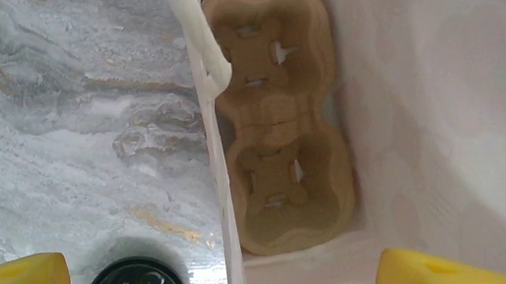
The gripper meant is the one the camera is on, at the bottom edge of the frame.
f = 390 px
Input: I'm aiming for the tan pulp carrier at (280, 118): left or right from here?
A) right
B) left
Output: A
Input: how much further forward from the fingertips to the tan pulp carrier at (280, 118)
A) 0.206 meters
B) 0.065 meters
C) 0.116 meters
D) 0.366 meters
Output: A
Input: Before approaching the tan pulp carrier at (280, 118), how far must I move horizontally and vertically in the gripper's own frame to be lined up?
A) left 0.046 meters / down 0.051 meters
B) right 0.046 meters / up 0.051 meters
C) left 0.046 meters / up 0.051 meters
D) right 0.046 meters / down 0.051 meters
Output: D
